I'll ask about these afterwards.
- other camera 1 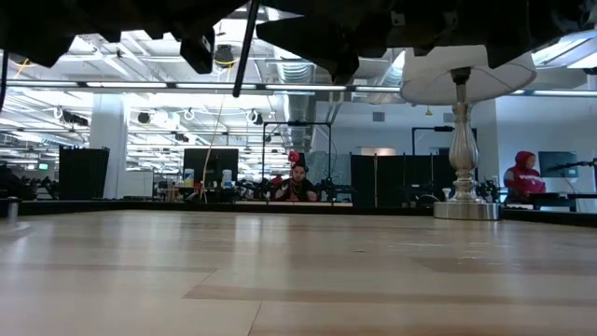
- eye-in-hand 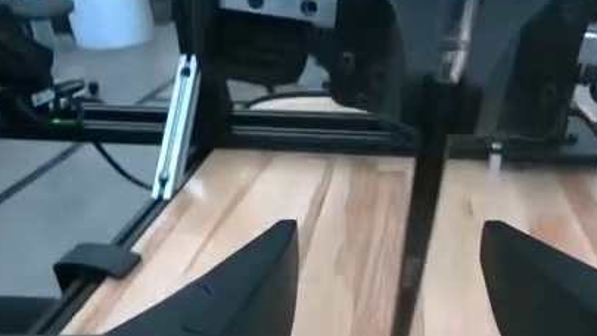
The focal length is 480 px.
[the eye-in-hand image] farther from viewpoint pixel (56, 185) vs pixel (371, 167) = pixel (56, 185)
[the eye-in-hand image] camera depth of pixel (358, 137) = 0.535 metres
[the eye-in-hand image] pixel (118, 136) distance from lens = 0.593 metres
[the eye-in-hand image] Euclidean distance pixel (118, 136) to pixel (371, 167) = 0.306 metres
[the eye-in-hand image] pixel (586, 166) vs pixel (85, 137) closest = pixel (586, 166)
